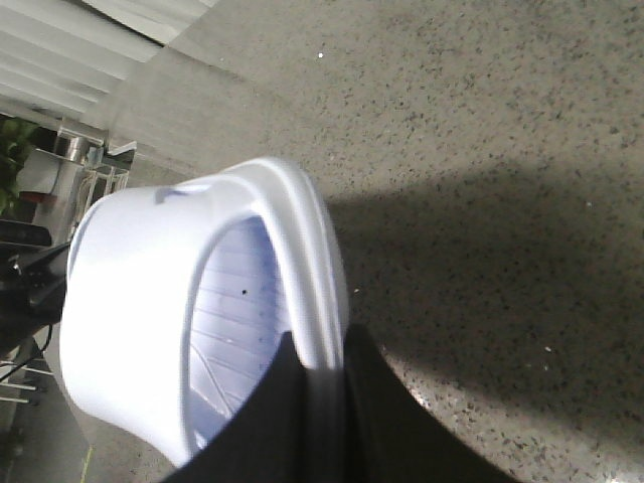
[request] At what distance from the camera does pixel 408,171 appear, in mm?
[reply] Depth: 302 mm.
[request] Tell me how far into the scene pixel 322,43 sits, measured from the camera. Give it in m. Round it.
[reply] Close to 0.43 m.
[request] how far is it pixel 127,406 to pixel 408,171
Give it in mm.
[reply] Straight line: 214 mm.
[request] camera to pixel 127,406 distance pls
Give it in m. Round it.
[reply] Its depth is about 0.13 m.
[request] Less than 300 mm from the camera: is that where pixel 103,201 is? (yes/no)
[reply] Yes.
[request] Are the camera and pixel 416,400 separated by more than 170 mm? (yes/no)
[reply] No.
